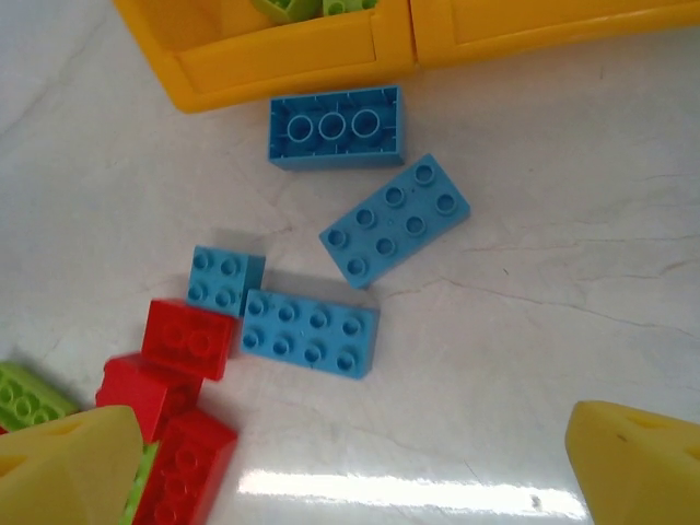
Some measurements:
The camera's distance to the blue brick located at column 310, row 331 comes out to 20.2 cm.
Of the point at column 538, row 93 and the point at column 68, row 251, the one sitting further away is the point at column 68, row 251.
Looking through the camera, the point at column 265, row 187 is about 23.3 cm away.
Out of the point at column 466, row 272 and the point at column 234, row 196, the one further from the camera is the point at column 234, row 196.
